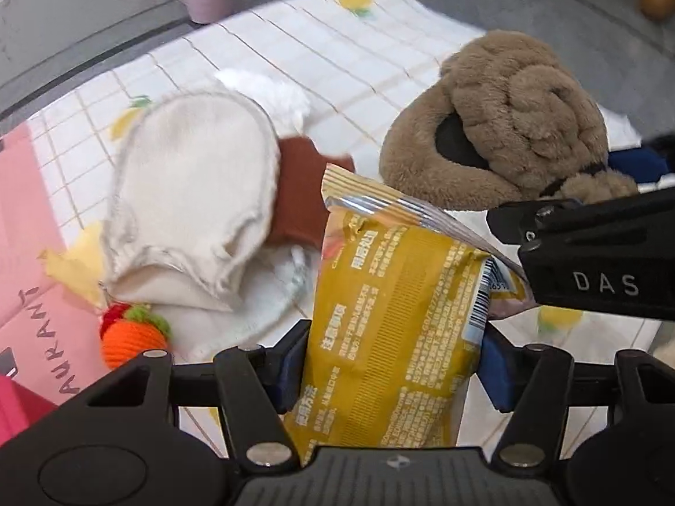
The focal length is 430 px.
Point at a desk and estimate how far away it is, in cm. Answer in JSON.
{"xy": [338, 71], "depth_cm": 40.0}
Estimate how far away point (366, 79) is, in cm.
39.7
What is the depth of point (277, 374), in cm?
9.8
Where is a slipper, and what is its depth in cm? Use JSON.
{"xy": [512, 123], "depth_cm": 17.5}
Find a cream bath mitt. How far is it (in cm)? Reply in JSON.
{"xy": [193, 193], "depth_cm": 25.4}
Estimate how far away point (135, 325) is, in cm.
20.4
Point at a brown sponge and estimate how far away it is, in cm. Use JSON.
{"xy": [303, 187], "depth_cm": 26.4}
